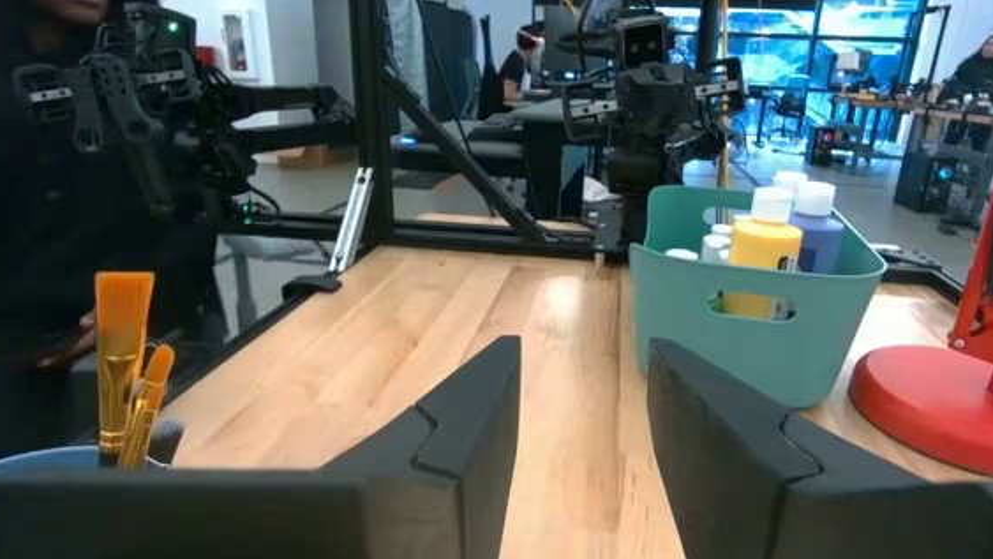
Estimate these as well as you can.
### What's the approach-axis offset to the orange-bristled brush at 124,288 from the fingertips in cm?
About 6.0 cm.

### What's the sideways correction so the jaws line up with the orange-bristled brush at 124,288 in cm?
I'd say 13.5 cm to the left.

